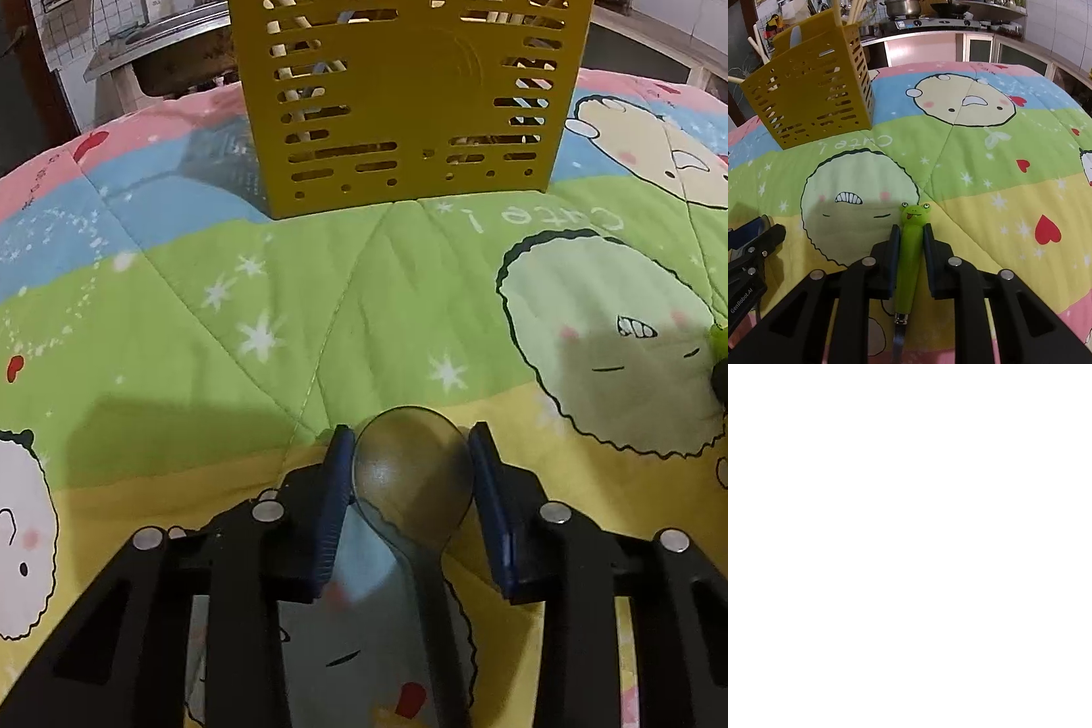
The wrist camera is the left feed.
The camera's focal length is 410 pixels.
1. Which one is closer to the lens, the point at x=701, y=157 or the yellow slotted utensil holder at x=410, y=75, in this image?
the yellow slotted utensil holder at x=410, y=75
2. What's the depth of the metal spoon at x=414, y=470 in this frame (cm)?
12 cm
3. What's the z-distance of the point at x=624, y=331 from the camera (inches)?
5 in
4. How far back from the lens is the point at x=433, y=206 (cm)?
18 cm
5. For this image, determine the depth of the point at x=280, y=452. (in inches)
5 in
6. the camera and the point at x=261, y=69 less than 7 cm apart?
no
